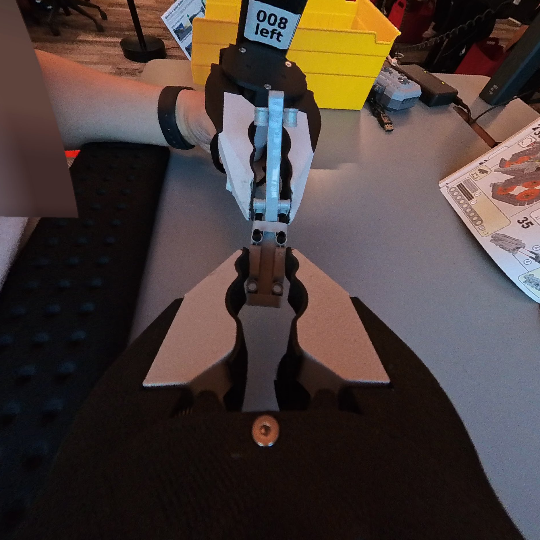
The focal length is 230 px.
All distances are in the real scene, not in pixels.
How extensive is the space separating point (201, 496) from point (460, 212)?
1.185 ft

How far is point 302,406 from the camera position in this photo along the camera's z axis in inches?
6.73

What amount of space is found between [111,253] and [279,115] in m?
0.177

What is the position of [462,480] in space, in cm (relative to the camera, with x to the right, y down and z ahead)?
(3.8, 4.2, 4.6)

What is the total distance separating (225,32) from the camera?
0.307 metres

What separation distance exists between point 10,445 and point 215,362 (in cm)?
16.2

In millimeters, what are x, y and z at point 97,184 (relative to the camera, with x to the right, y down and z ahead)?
(-181, -90, 242)

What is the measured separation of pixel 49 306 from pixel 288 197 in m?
0.195

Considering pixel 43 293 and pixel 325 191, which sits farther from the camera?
pixel 325 191

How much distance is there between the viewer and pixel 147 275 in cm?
21.7

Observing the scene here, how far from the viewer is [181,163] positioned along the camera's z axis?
0.303 m

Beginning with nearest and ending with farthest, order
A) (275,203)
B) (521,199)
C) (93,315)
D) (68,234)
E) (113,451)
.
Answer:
(113,451) → (275,203) → (93,315) → (68,234) → (521,199)

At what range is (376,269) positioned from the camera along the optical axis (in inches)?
9.41

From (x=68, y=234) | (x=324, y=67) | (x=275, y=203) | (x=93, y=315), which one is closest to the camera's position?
(x=275, y=203)

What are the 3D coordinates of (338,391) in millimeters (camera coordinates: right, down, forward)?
(19, 33, 64)

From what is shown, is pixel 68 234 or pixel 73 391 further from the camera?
pixel 68 234

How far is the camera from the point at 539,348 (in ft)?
0.675

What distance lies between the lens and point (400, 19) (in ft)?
8.456

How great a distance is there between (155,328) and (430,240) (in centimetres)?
29.4

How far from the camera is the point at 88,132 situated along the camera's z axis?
26.3 cm

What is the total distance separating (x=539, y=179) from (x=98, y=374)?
42.4cm

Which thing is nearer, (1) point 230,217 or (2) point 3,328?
(2) point 3,328

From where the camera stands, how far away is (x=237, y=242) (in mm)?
244
